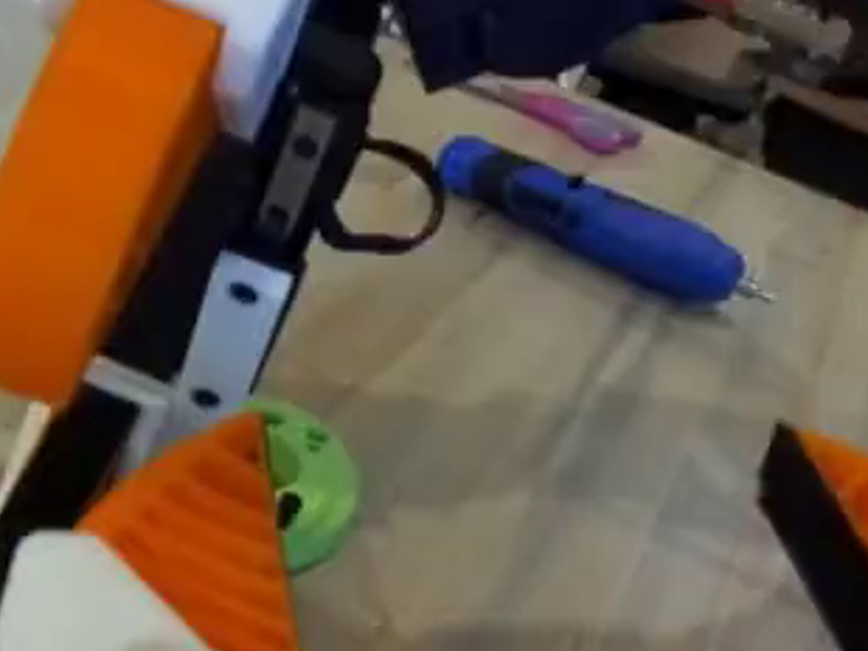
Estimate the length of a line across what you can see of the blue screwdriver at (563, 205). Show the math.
Real size ≈ 23.7 cm
Edges: (442, 150), (766, 299)
Apparent size = sqrt((766 - 442)^2 + (299 - 150)^2) = 357 px
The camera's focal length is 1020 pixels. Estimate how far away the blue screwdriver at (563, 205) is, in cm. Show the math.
Distance = focal length * real size / apparent size = 1020 * 23.7 / 357 = 67.7 cm
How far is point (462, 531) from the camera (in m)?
0.425
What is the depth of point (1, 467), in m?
0.391
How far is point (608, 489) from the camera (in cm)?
47.2
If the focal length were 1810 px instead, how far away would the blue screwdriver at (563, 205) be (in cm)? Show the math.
Distance = focal length * real size / apparent size = 1810 * 23.7 / 357 = 120.2 cm
